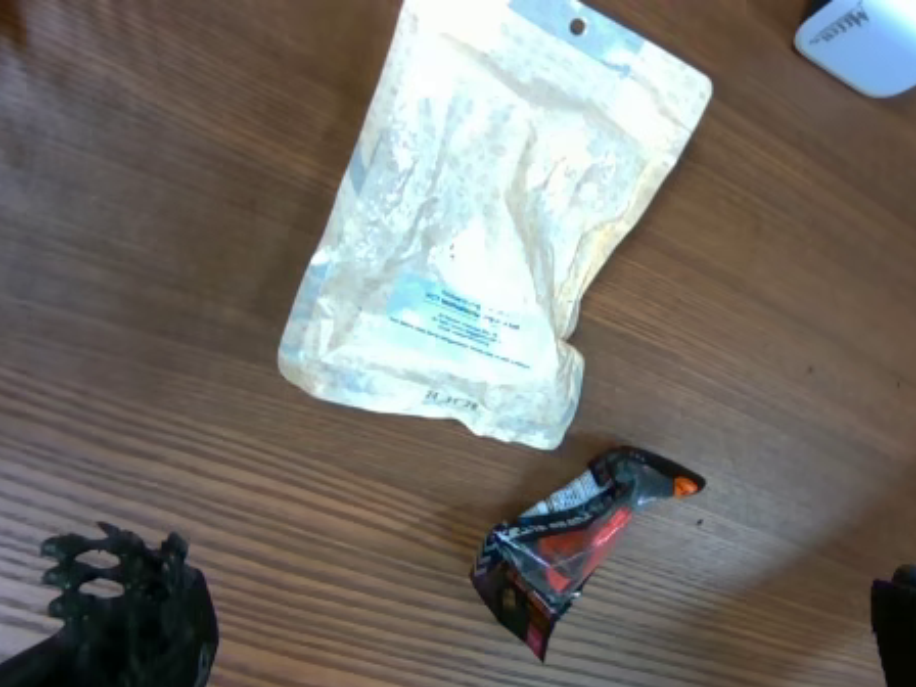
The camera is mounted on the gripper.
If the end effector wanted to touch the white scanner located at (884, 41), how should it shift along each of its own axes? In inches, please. 7.7 in right, 3.0 in up, 14.3 in forward
